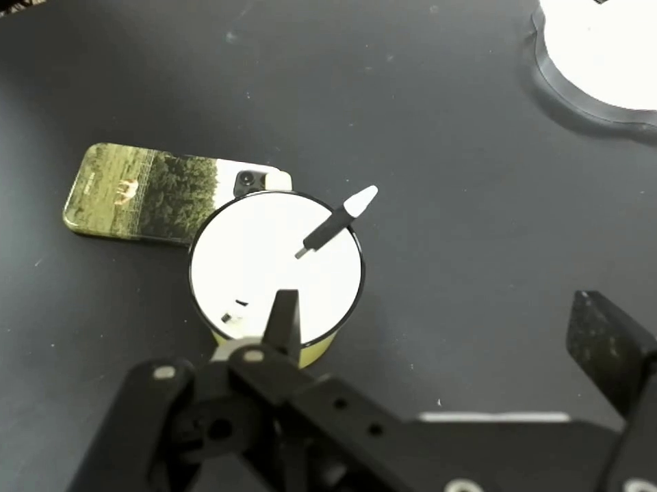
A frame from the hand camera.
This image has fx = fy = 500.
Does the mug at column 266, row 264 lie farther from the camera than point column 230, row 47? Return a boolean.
False
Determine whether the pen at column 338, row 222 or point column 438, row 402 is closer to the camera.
The pen at column 338, row 222
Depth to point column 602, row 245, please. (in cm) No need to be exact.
Approximately 40 centimeters
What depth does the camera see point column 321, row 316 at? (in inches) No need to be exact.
Approximately 10 inches
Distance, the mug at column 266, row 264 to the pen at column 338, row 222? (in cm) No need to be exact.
Approximately 5 centimeters
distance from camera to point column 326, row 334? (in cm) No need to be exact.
Approximately 25 centimeters
